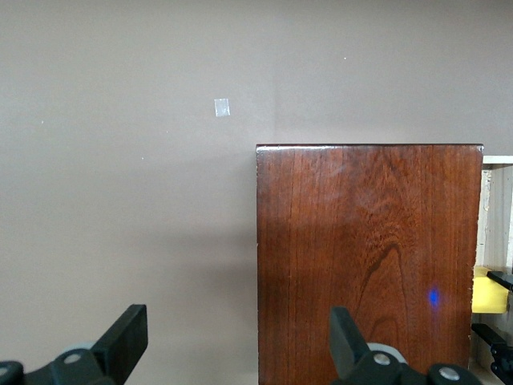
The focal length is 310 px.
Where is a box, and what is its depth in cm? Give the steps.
Pixel: (361, 257)
Edge pixels: (257, 264), (474, 264)
Size in pixels = 474 - 257 = 217 px
Actual size ≈ 25.3 cm
Depth = focal length * actual size / size in pixels = 310 * 25.3 / 217 = 36.1 cm
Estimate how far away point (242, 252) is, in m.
0.57
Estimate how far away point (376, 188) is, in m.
0.35
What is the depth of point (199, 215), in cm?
56.1
